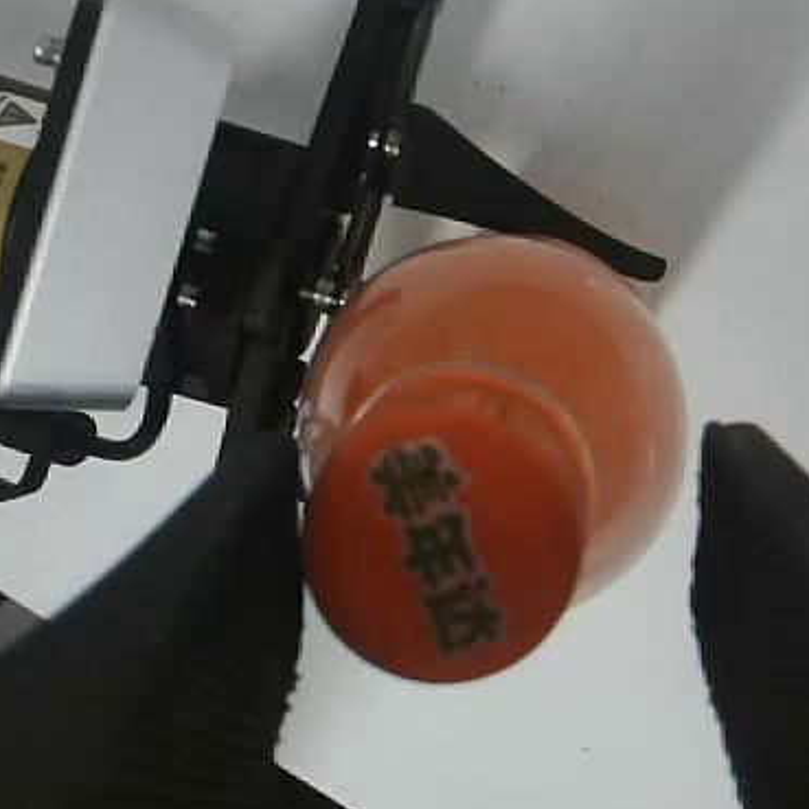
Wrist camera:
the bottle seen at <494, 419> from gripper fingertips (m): 0.016
